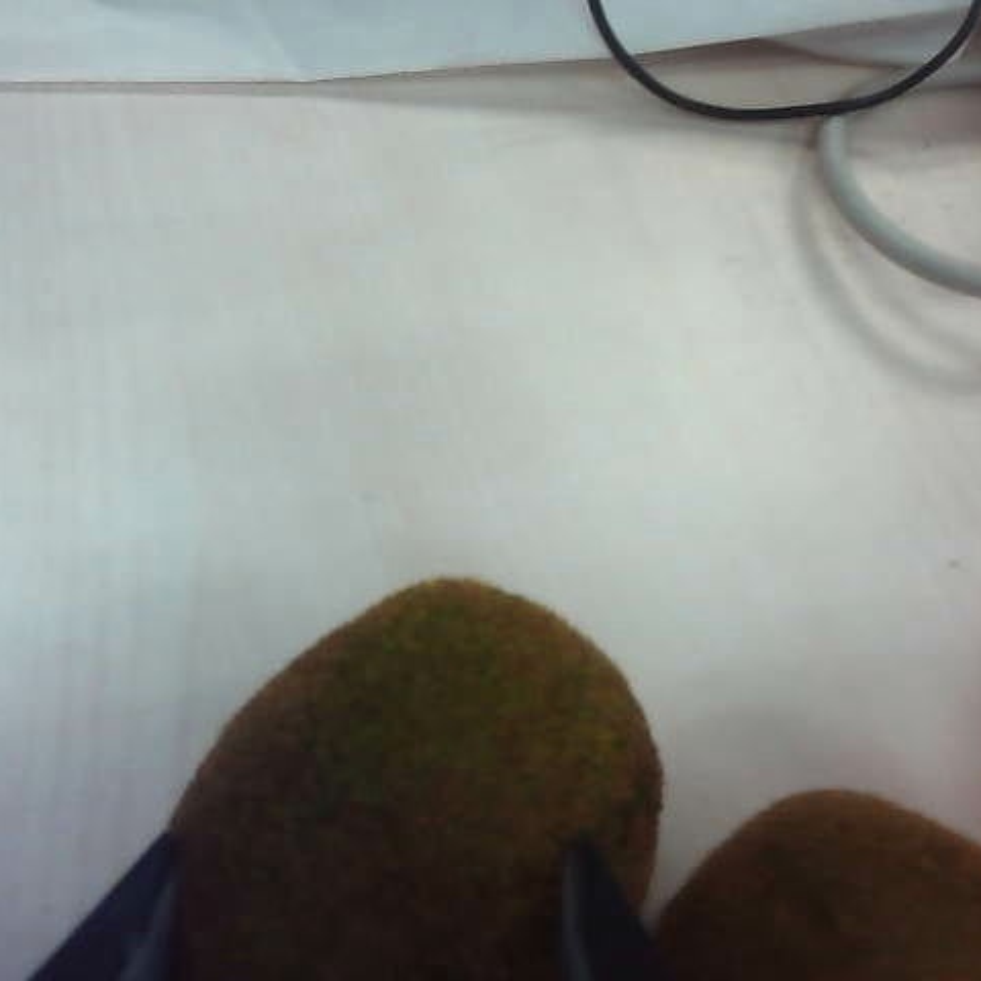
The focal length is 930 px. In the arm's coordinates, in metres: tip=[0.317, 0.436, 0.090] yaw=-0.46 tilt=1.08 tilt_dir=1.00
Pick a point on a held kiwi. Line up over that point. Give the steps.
Held kiwi: pixel (428, 777)
Spot straight below the gripper: (372, 849)
Offset right in the picture ≈ 0.005 m
Offset up in the picture ≈ 0.006 m
Picture right, in the arm's axes = (cos(yaw), sin(yaw)) = (cos(-0.46), sin(-0.46)) = (0.896, -0.444)
Picture up, in the arm's axes = (-sin(yaw), cos(yaw)) = (0.444, 0.896)
Move = offset right × picture right + offset up × picture up = 0.005 × (0.896, -0.444) + 0.006 × (0.444, 0.896) = (0.007, 0.003) m
Goal = tip + move = (0.317, 0.436) + (0.007, 0.003) = (0.324, 0.439) m
Distance to move = √(0.007² + 0.003²) = 0.008 m
Already lined up (within 0.02 m)? 0.008 < 0.02, so yes
